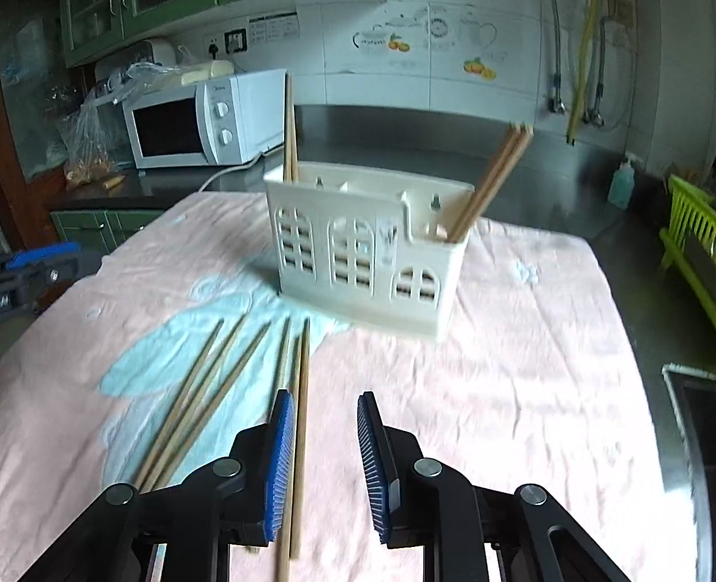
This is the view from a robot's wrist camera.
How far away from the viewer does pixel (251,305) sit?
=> roughly 39.3 cm
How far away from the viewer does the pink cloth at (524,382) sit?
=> roughly 30.4 cm
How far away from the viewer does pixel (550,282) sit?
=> roughly 43.8 cm
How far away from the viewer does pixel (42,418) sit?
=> roughly 23.9 cm
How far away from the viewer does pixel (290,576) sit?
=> roughly 17.3 cm
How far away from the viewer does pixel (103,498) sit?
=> roughly 5.3 cm
